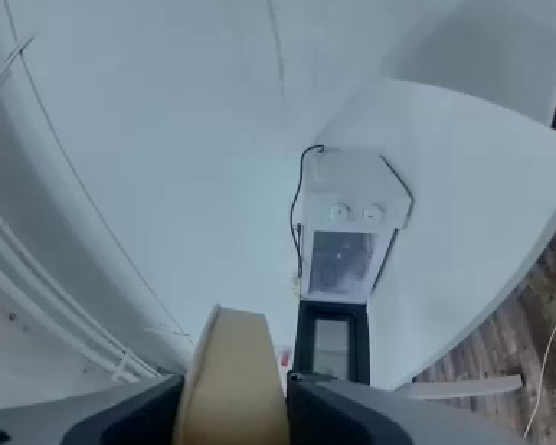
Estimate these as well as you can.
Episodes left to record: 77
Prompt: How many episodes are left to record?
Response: 77 episodes

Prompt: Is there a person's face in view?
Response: No, there isn't.

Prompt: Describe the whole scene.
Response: A white, boxy appliance that looks like a small oven sits on a white surface, with two knobs, a dark cable and a black-framed panel at its front. A tan gripper part with dark pieces on either side reaches in from the bottom edge. Wood-patterned flooring shows on the right.

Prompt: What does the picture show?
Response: A wide-angle gripper view of a white, oven-like box with two knobs and a black-framed panel on a white surface.

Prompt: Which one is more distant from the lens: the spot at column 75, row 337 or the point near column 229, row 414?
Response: spot at column 75, row 337

